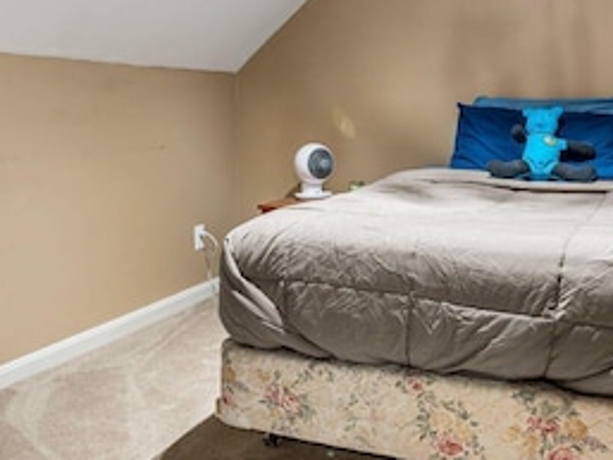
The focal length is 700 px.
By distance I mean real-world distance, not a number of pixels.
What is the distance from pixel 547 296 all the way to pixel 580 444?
0.37m

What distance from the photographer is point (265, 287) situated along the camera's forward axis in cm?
207

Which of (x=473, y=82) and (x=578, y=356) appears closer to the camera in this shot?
(x=578, y=356)

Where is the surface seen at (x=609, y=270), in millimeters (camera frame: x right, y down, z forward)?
(728, 95, 1642)

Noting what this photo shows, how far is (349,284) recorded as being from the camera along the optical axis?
1.93 metres

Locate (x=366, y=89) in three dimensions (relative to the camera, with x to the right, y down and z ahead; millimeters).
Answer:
(357, -829, 4014)

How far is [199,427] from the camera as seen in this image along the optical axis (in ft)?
8.11

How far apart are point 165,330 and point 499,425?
6.69 ft

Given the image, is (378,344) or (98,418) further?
(98,418)

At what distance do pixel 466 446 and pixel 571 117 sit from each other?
195 centimetres

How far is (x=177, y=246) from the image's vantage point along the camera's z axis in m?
3.82

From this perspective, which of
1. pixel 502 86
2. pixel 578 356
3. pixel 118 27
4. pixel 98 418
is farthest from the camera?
pixel 502 86

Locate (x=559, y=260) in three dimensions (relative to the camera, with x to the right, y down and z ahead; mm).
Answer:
(630, 74, 1709)

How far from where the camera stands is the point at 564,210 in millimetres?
2339

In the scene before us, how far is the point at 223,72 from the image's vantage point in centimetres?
416

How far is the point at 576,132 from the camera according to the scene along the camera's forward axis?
3.21m

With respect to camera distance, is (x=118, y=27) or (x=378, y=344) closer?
(x=378, y=344)

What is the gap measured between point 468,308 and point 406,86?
7.75 feet

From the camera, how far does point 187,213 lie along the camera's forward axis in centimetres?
389

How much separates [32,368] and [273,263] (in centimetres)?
142

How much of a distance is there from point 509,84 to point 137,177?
2.01m

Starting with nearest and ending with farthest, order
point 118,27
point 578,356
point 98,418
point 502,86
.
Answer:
point 578,356, point 98,418, point 118,27, point 502,86

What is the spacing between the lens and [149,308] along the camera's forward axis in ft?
11.8
